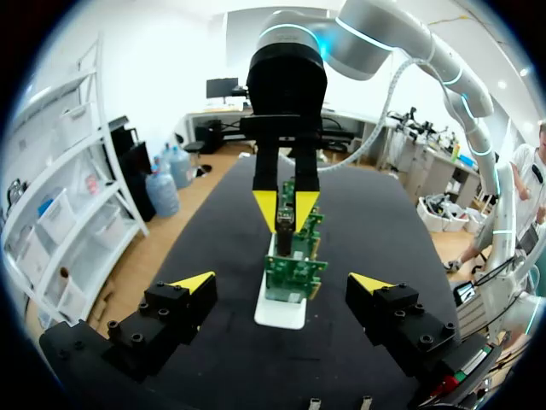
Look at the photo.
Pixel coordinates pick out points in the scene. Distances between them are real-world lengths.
From the spot at (x=314, y=290), how far is the spot at (x=232, y=79)?
Answer:
3.05 metres
Looking at this photo, what's the depth of the spot at (x=148, y=166)?
Answer:
1.31 metres
Does the spot at (x=209, y=135) or the spot at (x=239, y=301) sit farther from the camera?
Answer:
The spot at (x=209, y=135)
Pick the farther one: the spot at (x=314, y=290) or the spot at (x=218, y=203).
Answer:
The spot at (x=218, y=203)
how far is the spot at (x=239, y=301) from the spot at (x=148, y=166) in real life
Answer:
1.64 metres
